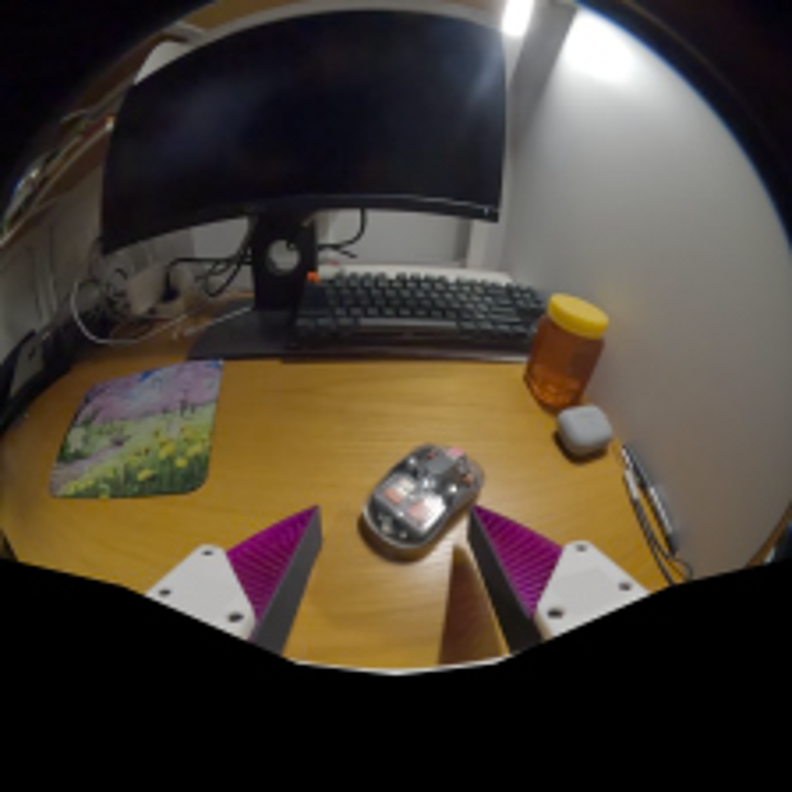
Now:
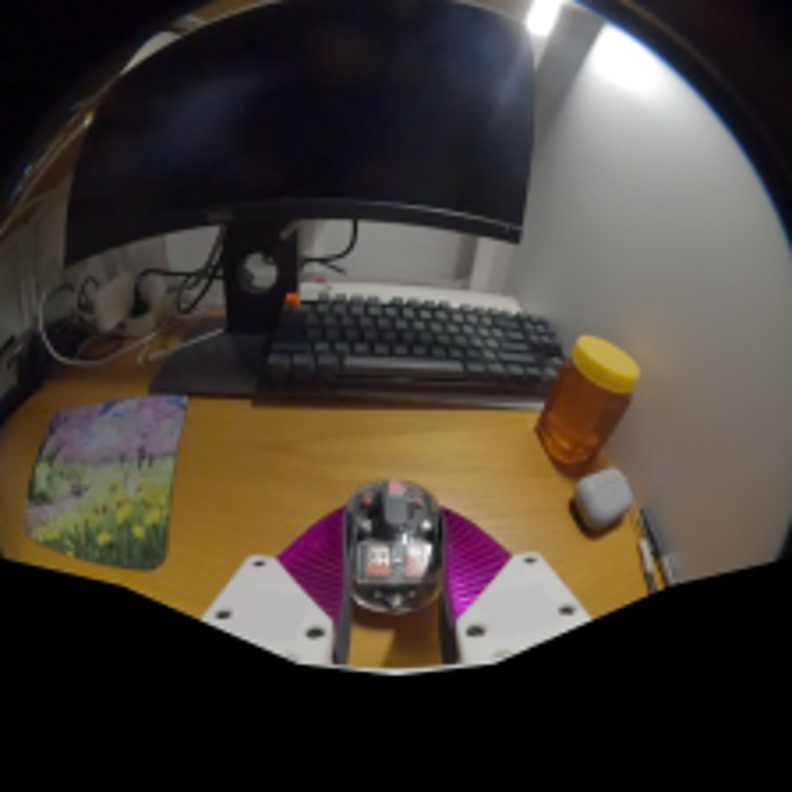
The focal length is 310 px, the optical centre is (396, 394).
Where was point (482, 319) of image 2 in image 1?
[475, 289]
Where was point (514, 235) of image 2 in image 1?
[493, 215]
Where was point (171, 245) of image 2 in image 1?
[197, 238]
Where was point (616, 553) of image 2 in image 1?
[601, 479]
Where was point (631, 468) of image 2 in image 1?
[608, 404]
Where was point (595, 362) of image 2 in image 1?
[564, 311]
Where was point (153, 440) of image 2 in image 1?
[194, 393]
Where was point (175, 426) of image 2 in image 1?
[213, 381]
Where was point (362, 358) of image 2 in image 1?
[373, 319]
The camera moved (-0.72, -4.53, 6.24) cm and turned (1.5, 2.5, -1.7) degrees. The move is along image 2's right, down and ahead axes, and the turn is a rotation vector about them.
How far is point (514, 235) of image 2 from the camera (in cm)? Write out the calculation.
Match in image 1: (493, 215)
Lens distortion: too large to triangulate
Depth ~ 25.0 cm
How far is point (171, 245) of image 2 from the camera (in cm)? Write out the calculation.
Match in image 1: (197, 238)
Lens distortion: too large to triangulate
Depth ~ 38.9 cm
